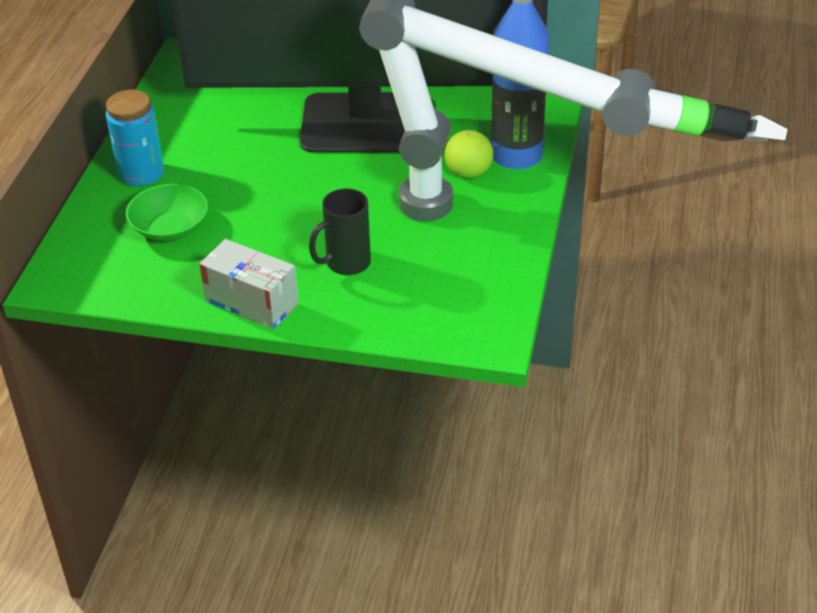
From where the picture was taken, the bowl at (167, 211) is about 7.5 ft away.
Measured point to point, the mug at (344, 232) and the bowl at (167, 211) are 1.1 ft apart.
Seen from the camera, the monitor at (321, 60) lies at a depth of 7.8 ft.
Measured from the camera, the point at (547, 160) is 7.8 ft away.
In camera coordinates, the point at (576, 167) has a depth of 8.8 ft.
From the viewpoint of this photo, the mug at (344, 232) is 6.9 ft away.
